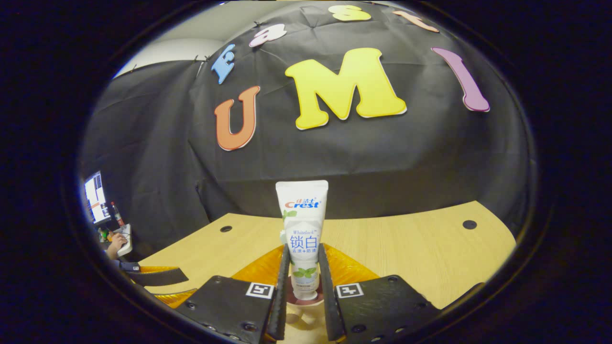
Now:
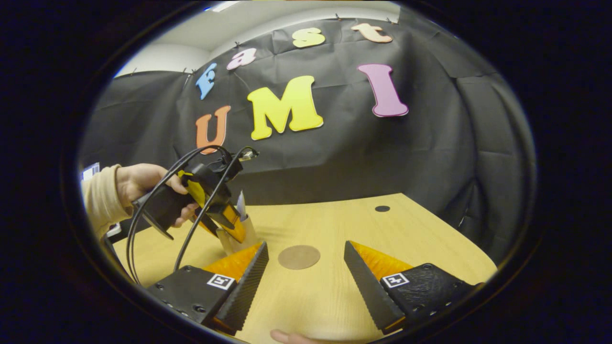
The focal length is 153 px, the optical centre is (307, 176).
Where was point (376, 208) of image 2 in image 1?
[463, 224]
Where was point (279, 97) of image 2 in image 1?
[335, 71]
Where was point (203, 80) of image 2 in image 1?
[220, 63]
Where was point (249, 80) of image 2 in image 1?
[284, 54]
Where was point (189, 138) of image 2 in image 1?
[208, 131]
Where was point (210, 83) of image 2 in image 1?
[229, 64]
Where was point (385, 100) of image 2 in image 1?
[470, 91]
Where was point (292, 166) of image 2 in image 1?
[365, 170]
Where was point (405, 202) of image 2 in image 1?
[486, 215]
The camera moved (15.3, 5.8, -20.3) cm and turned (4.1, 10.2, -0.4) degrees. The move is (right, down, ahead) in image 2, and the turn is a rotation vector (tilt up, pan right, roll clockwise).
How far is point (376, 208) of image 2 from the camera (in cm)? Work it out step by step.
Match in image 1: (463, 224)
Lens distortion: too large to triangulate
Estimated depth ≈ 48.9 cm
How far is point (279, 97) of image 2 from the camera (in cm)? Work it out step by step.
Match in image 1: (335, 71)
Lens distortion: too large to triangulate
Estimated depth ≈ 62.3 cm
